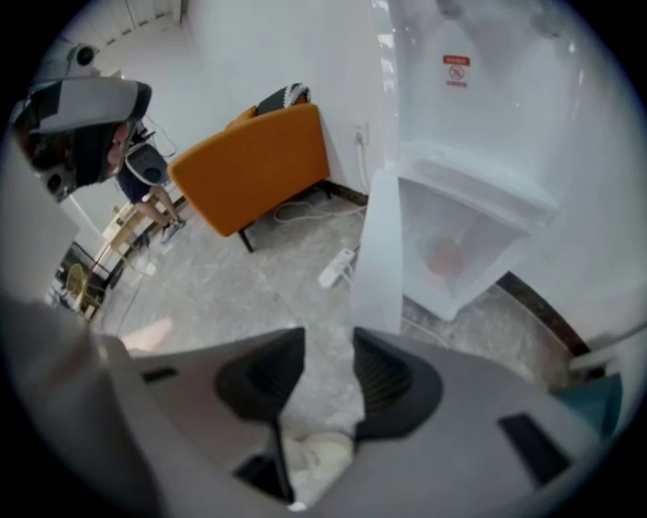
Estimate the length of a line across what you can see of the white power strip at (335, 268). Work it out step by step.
Actual size ≈ 18.4 cm
Edges: (321, 286), (351, 250)
Apparent size = √((351 - 321)² + (286 - 250)²) = 47 px
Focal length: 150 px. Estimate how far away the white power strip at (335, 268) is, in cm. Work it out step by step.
Depth = focal length · actual size / apparent size = 150 · 18.4 / 47 = 58.7 cm
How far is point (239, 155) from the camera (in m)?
0.467
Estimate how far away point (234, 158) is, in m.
0.461
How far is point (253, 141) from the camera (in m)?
0.468
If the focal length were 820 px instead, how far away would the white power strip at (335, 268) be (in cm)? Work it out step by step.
Depth = focal length · actual size / apparent size = 820 · 18.4 / 47 = 321.0 cm
